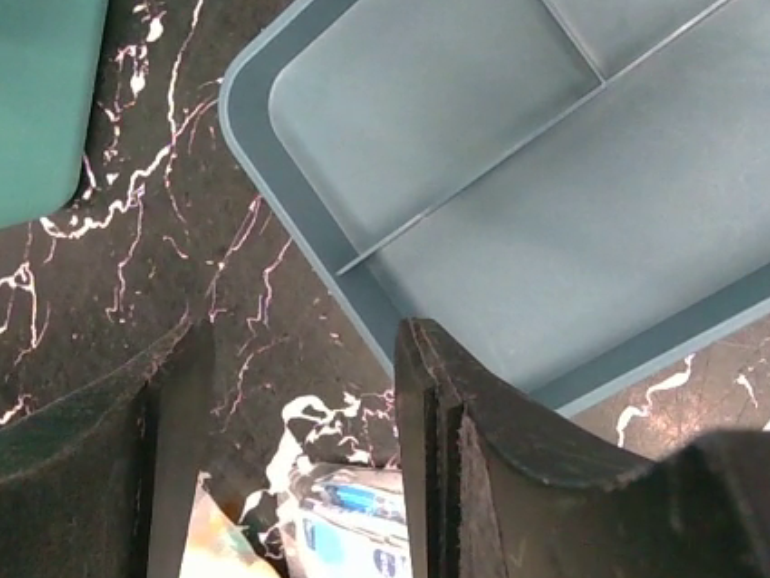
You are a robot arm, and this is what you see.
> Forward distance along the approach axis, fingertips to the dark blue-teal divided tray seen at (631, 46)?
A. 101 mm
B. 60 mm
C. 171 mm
A. 101 mm
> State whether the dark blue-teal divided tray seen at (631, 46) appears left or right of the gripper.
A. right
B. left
A. right
